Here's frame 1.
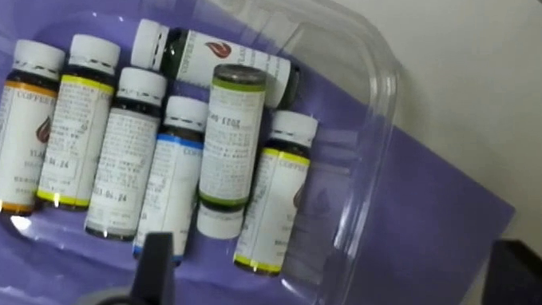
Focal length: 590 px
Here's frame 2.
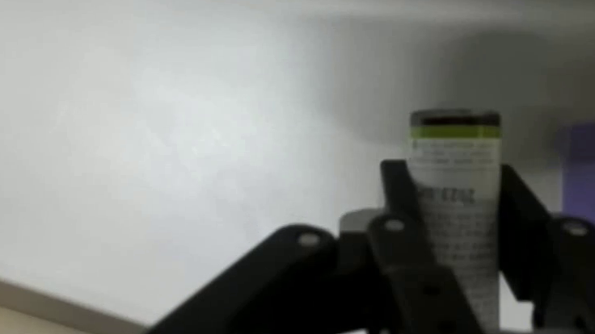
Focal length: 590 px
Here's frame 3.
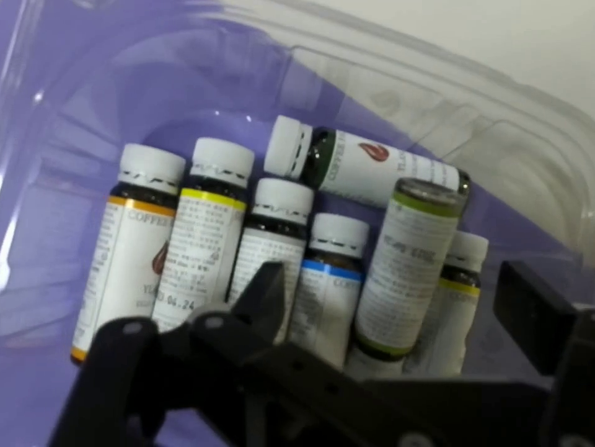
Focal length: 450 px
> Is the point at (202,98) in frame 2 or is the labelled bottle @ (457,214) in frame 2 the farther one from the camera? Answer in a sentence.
The point at (202,98) in frame 2 is more distant.
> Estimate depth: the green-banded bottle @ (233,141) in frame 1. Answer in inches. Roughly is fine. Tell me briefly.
10 inches or so.
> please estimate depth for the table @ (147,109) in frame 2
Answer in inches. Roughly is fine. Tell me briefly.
Estimated at 8 inches.
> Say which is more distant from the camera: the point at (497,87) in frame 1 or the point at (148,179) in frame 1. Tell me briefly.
The point at (497,87) in frame 1.
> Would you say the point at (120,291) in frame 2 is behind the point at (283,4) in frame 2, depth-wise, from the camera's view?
yes
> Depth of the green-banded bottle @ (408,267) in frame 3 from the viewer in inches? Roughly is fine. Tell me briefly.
About 6 inches from the camera.
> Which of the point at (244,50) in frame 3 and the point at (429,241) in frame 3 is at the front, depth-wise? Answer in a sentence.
The point at (429,241) in frame 3 is closer to the camera.
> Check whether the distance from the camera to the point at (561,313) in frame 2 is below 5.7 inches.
yes
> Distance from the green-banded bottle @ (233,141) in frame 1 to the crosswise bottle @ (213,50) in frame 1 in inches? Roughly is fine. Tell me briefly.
2 inches or so.
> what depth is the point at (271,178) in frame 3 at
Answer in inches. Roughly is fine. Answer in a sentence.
I'd estimate 7 inches.
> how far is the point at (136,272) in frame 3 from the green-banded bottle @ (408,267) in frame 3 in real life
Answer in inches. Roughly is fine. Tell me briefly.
4 inches
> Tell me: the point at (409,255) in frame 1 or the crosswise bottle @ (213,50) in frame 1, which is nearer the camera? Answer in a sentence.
The crosswise bottle @ (213,50) in frame 1 is closest.
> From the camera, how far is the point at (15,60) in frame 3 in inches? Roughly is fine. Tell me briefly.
Somewhere near 7 inches.
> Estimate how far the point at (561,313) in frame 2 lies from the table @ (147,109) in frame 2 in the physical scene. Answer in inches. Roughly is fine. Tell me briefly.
Estimated: 6 inches.
